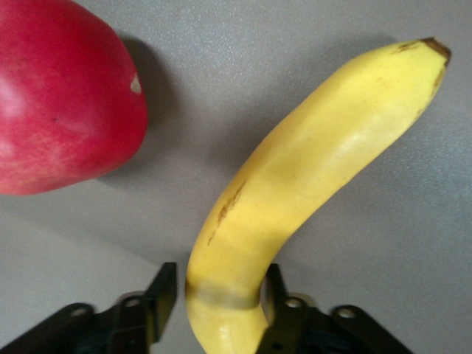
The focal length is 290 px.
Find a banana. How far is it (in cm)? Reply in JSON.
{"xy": [361, 110], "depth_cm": 10.4}
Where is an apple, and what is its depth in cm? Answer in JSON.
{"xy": [74, 112], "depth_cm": 9.1}
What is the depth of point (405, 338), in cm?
16.8
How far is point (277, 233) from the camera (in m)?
0.123
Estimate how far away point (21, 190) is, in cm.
10.5
